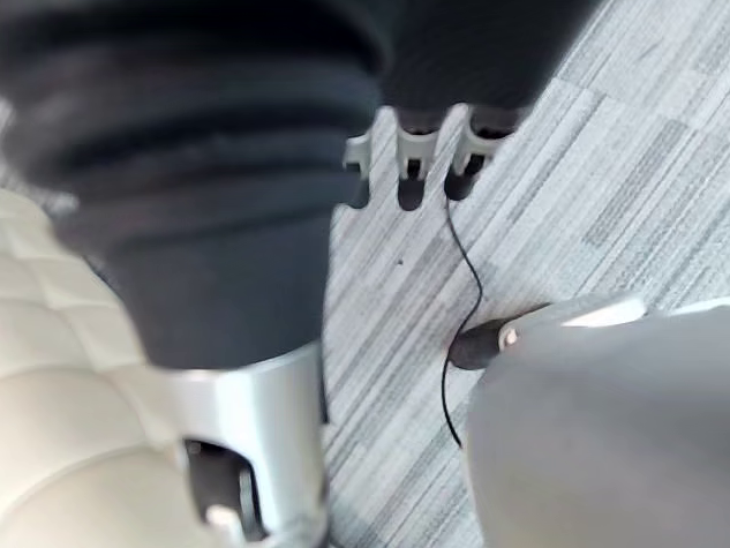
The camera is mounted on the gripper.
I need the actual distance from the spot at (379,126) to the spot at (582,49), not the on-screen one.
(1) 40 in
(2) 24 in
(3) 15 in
(3)
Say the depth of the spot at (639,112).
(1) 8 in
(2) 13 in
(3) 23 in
(3)
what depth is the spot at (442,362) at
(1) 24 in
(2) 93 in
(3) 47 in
(1)
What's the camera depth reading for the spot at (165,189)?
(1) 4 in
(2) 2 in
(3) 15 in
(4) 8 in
(2)
